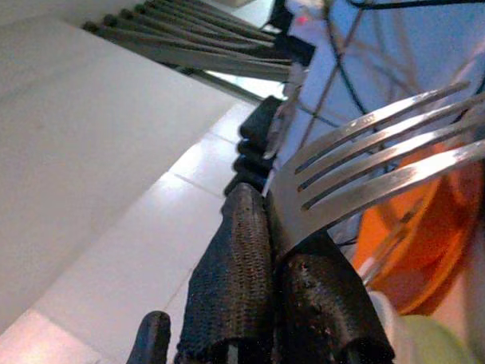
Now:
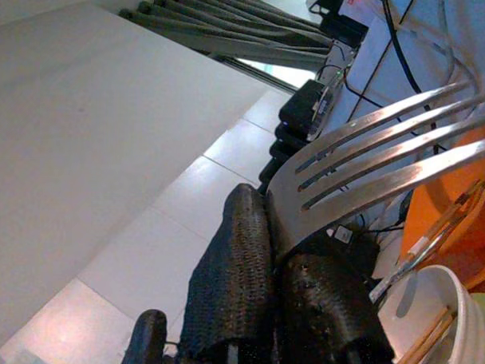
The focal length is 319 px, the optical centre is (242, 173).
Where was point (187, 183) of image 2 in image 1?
[153, 200]
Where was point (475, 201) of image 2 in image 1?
[415, 221]
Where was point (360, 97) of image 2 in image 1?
[313, 117]
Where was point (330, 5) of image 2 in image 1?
[282, 25]
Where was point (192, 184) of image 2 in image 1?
[159, 201]
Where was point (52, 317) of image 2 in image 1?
[4, 352]
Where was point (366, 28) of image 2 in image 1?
[314, 49]
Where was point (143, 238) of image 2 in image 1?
[107, 260]
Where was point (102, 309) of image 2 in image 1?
[62, 339]
